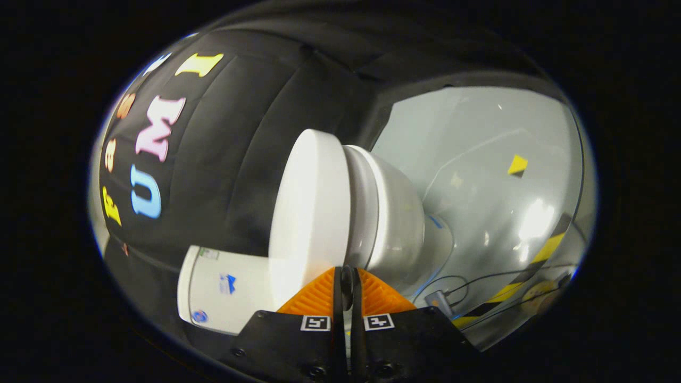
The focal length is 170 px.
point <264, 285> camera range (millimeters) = 360
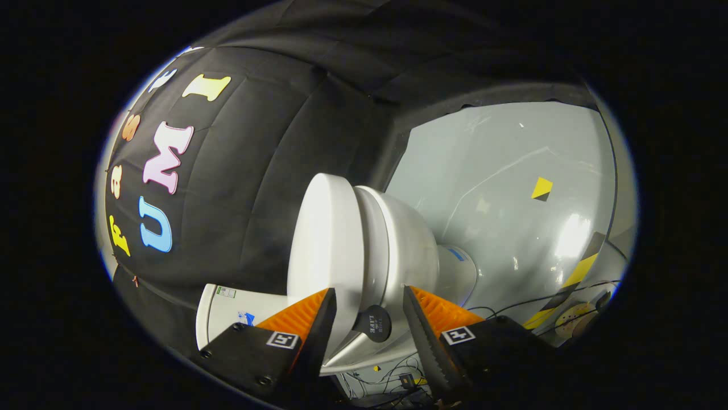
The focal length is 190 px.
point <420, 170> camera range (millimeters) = 580
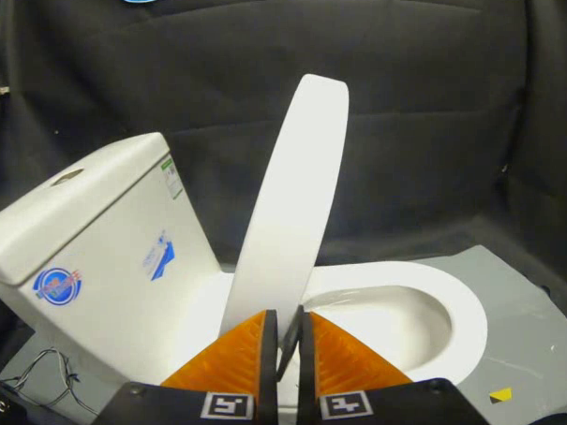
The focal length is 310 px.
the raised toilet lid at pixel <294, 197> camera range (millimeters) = 142
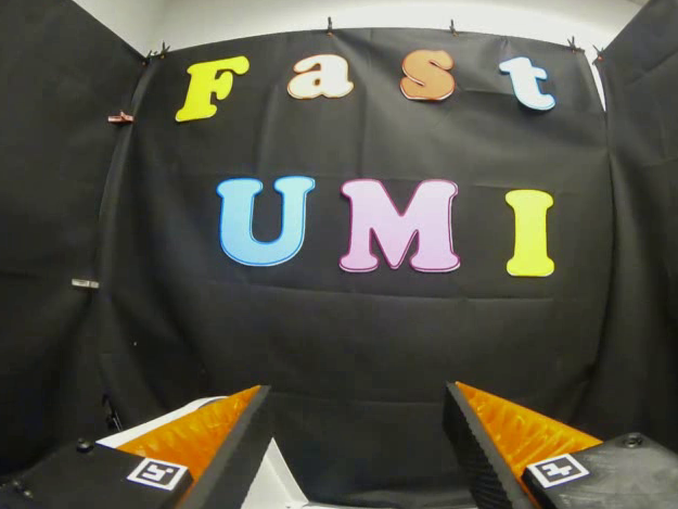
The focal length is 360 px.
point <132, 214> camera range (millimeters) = 1132
